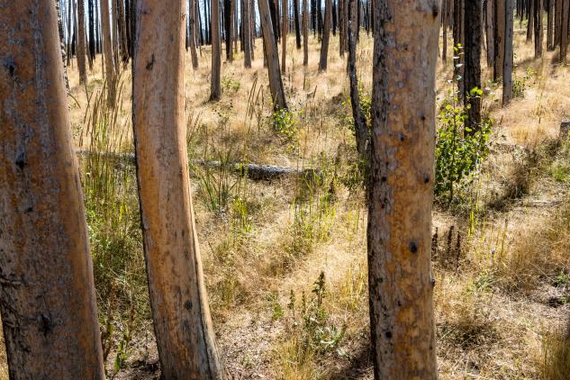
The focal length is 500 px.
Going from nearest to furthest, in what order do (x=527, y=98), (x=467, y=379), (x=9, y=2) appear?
(x=9, y=2), (x=467, y=379), (x=527, y=98)

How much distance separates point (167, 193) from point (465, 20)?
500 centimetres

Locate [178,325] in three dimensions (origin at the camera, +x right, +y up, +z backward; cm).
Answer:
(-51, -65, -242)

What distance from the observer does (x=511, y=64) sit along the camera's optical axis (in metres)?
8.59

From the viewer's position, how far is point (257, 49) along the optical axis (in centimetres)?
2624

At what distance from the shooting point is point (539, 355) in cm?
271

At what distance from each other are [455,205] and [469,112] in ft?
7.21

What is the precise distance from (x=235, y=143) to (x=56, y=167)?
5.54 m

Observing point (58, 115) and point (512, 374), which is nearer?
point (58, 115)

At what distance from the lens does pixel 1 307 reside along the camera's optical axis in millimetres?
1545

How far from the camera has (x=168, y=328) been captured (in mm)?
2429

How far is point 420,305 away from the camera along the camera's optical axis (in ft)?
5.83

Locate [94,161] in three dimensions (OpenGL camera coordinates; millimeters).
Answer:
(-1549, 232, -4033)

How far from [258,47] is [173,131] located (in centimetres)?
2681

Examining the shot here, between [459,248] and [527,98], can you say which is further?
[527,98]

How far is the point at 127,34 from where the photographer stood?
58.3 ft

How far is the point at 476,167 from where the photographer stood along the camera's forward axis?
479 centimetres

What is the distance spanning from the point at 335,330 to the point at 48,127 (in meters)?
2.12

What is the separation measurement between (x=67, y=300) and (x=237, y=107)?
8244 mm

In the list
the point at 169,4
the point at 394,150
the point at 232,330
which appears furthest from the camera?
the point at 232,330

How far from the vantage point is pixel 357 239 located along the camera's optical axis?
388 centimetres

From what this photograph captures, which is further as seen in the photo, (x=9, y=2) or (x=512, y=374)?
(x=512, y=374)

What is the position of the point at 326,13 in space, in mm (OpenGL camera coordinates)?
(1111, 4725, -13201)
